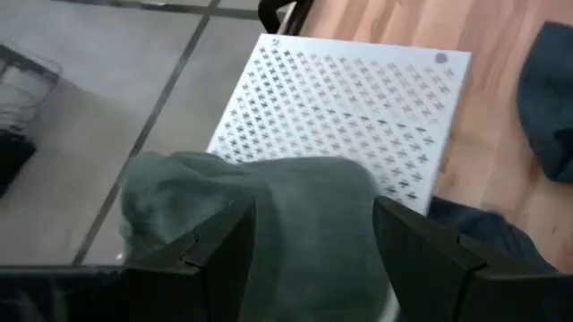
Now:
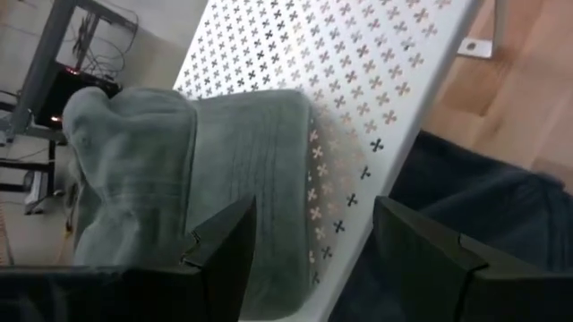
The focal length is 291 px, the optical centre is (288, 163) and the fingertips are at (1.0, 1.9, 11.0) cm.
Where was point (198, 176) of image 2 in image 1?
[291, 227]
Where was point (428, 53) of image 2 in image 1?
[435, 136]
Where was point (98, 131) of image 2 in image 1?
[191, 192]
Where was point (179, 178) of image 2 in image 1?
[270, 228]
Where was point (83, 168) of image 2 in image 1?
[162, 227]
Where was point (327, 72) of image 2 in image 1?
[362, 144]
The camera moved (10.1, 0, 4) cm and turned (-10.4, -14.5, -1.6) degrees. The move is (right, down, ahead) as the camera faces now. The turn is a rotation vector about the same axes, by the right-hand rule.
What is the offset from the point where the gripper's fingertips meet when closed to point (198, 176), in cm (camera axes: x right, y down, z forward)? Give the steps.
Match in image 1: (291, 227)
Lens distortion: small
Without the rotation = (291, 227) rotated by (10.4, 14.5, 1.6) degrees = (365, 175)
Parallax in x = 365 - 198 = 167 px
Pixels from centre = 365 - 288 = 77 px
Depth = (focal length * move right - pixels from centre * move ahead) / parallax = (291 * 10.1 - 77 * 4) / 167 = (2939.1 - 308) / 167 = 2631.1 / 167 = 15.8 cm
Right of the camera = (x - centre x) * depth / focal length = (198 - 288) * 15.8 / 291 = -4.9 cm
Down from the camera = (y - centre y) * depth / focal length = (176 - 163) * 15.8 / 291 = 0.7 cm
Offset = (right, down, depth) - fingertips = (-4.9, 0.7, 15.8) - (1.0, 1.9, 11.0) = (-5.9, -1.2, 4.8) cm
Is that point where the fingertips would close? no
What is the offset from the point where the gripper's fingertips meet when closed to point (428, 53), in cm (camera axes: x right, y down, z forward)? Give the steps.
Match in image 1: (435, 136)
Lens distortion: small
Without the rotation = (435, 136) rotated by (10.4, 14.5, 1.6) degrees = (554, 77)
Parallax in x = 554 - 428 = 126 px
Pixels from centre = 554 - 288 = 266 px
Depth = (focal length * move right - pixels from centre * move ahead) / parallax = (291 * 10.1 - 266 * 4) / 126 = (2939.1 - 1064) / 126 = 1875.1 / 126 = 14.9 cm
Right of the camera = (x - centre x) * depth / focal length = (428 - 288) * 14.9 / 291 = 7.2 cm
Down from the camera = (y - centre y) * depth / focal length = (53 - 163) * 14.9 / 291 = -5.6 cm
Offset = (right, down, depth) - fingertips = (7.2, -5.6, 14.9) - (1.0, 1.9, 11.0) = (6.2, -7.5, 3.9) cm
Is that point where the fingertips would close? no
